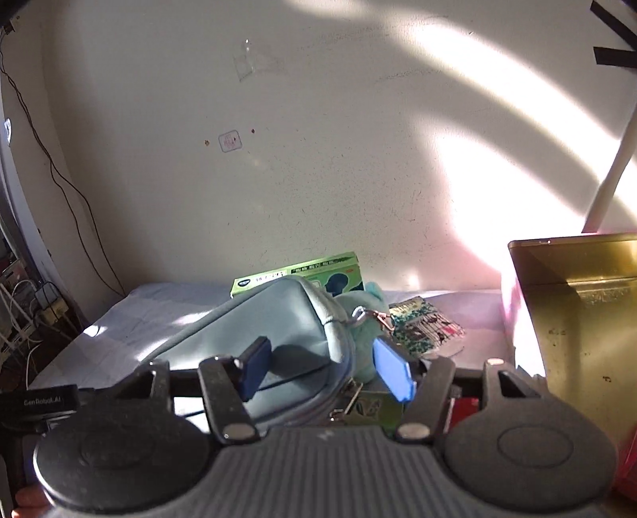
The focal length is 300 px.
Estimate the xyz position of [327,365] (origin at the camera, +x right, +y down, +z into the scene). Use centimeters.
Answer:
(0.0, 4.3, 13.6)

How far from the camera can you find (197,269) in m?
0.485

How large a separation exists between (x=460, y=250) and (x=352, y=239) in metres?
0.122

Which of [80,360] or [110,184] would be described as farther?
[110,184]

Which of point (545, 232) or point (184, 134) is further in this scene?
point (184, 134)

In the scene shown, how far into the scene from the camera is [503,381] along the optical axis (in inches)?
2.99

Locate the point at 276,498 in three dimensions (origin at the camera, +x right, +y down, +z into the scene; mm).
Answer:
(-8, 37, 38)

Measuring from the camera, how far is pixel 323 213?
1.090 ft

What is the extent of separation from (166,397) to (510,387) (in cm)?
9.9

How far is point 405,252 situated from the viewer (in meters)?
0.320

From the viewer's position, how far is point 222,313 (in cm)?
17.1

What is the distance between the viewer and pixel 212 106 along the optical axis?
0.985 ft

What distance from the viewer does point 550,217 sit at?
0.750ft

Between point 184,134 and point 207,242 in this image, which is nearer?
point 184,134

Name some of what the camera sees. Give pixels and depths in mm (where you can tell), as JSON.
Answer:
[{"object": "teal plush keychain", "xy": [371, 304]}, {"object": "gold tin", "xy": [580, 303], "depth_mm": 219}, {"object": "wall", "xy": [319, 159], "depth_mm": 296}, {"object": "patterned small packet", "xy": [423, 324], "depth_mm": 247}]

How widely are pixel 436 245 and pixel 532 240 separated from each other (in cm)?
10.4

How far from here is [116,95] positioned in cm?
33.2

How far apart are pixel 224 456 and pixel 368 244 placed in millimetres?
301
